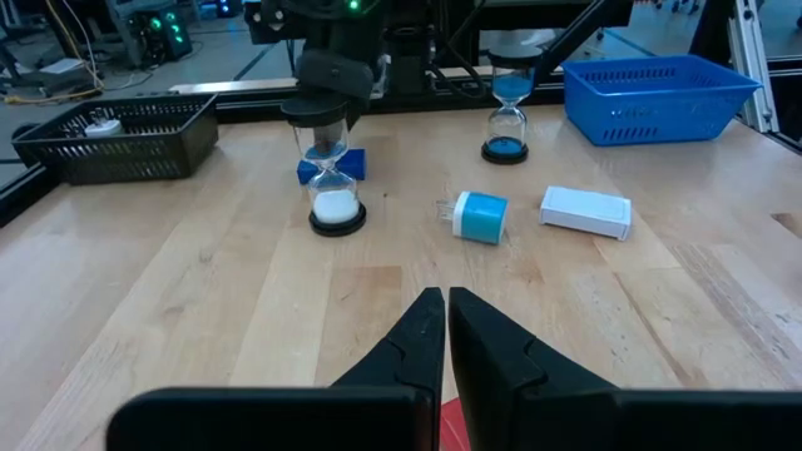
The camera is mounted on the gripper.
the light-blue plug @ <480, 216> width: 0.033 metres.
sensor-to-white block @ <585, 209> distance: 0.295 metres.
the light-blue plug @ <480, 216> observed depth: 0.282 metres.
